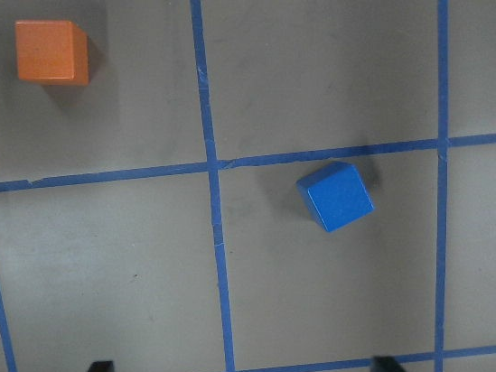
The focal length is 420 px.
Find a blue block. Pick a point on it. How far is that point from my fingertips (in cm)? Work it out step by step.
Where the fingertips would meet: at (239, 367), depth: about 16.0 cm
Blue block: at (334, 193), depth: about 38.6 cm
Forward = object depth - fingertip depth = 38.6 - 16.0 = 22.6 cm
Right of the fingertips: about 10.4 cm
Down from the fingertips: about -7.9 cm
Total distance = sqrt(forward^2 + right^2 + down^2) = sqrt(22.6^2 + 10.4^2 + (-7.9)^2) = 26.1 cm
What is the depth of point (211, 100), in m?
0.42
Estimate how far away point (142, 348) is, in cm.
47.2
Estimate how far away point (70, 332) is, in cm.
46.7
